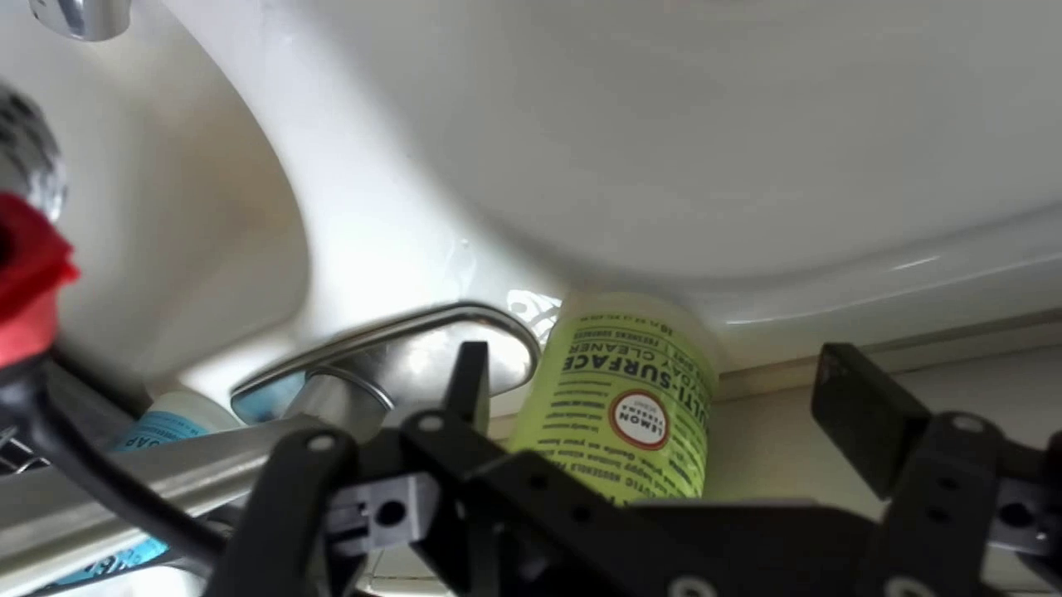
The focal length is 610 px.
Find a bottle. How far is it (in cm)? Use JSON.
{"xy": [614, 413], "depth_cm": 19.6}
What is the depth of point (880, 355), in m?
0.212
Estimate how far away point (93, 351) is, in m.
0.436
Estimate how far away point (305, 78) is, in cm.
21.5
